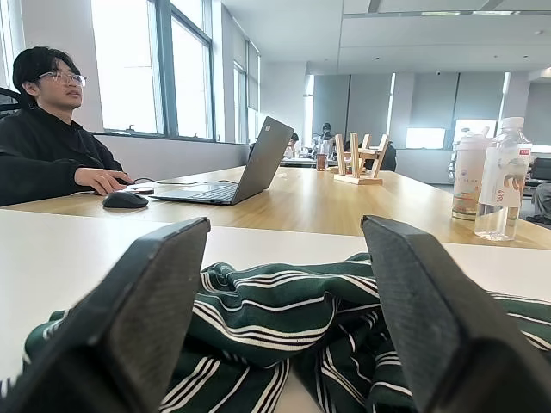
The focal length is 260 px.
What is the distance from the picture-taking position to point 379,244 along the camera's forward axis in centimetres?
8.7

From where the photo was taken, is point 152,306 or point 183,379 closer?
point 152,306

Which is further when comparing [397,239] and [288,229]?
[288,229]

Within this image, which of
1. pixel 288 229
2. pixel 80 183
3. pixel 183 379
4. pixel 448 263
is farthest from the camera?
pixel 80 183

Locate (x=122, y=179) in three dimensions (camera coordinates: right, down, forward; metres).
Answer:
(-0.514, -0.123, 0.856)

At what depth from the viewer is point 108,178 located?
779 millimetres

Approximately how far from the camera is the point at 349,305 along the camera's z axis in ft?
0.494

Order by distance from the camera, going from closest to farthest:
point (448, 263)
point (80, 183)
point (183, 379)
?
point (448, 263)
point (183, 379)
point (80, 183)

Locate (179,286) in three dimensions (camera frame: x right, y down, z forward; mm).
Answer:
(-30, 21, 77)

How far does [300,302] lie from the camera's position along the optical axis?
144mm

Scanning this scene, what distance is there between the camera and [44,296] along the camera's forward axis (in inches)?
9.28

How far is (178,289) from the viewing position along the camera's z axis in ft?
0.252

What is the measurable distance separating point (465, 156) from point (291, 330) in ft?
1.878

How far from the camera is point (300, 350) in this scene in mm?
134

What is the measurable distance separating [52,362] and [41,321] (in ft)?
0.731

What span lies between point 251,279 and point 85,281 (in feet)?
0.694

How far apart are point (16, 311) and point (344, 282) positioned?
26.6 cm

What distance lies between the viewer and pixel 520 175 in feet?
1.409

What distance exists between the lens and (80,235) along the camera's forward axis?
1.289 ft

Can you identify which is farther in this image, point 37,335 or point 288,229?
point 288,229

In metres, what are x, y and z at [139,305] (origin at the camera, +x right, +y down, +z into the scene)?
(-0.032, 0.021, 0.060)

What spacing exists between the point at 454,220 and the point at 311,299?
1.950ft
